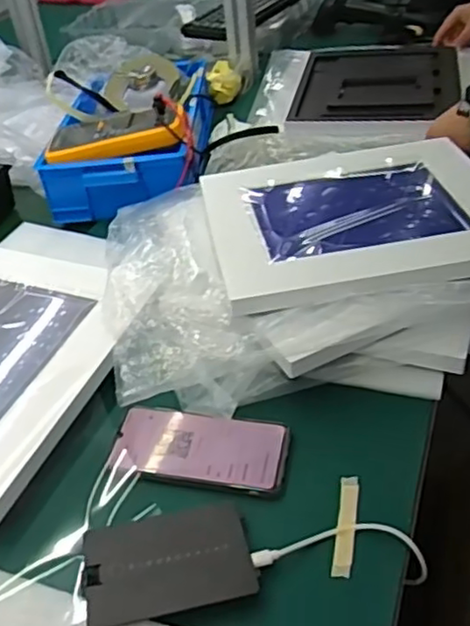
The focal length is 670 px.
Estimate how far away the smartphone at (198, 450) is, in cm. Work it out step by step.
Edge pixels: (118, 436), (286, 460)
Real size across the line of sight ≈ 14.2 cm
Apparent size = √((286 - 118)² + (460 - 436)²) = 170 px
Depth = focal length · real size / apparent size = 670 · 14.2 / 170 = 56.0 cm
